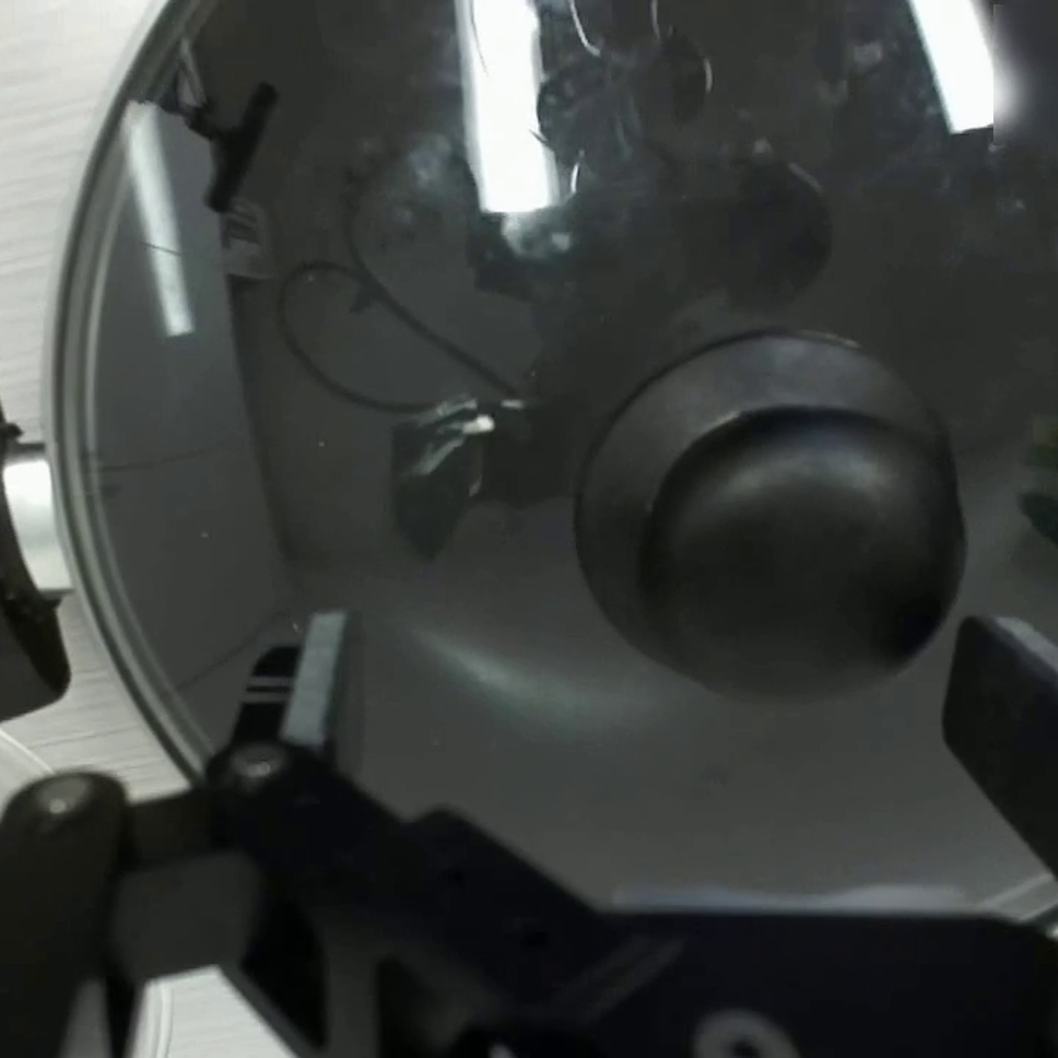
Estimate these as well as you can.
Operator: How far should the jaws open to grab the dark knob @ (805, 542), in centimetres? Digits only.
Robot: 5.5
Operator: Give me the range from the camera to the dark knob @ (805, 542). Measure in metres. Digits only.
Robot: 0.149
